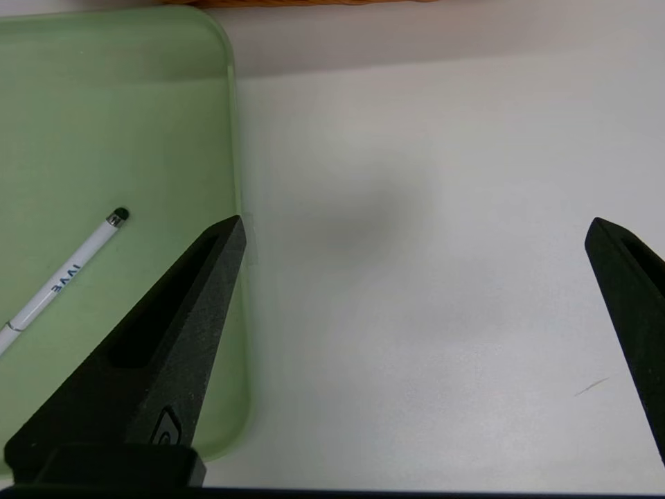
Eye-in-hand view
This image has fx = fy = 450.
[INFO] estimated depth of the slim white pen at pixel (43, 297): 28.0 cm.
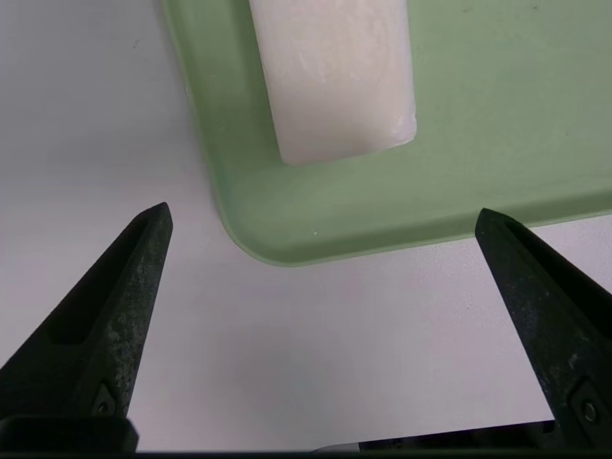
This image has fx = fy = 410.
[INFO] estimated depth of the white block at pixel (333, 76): 16.6 cm.
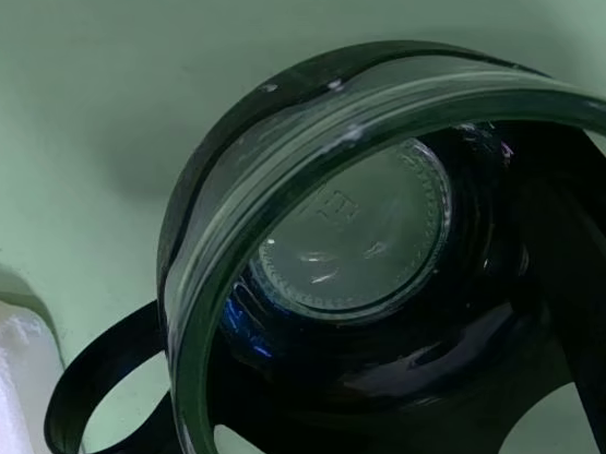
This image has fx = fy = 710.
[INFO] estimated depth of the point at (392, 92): 10.3 cm.
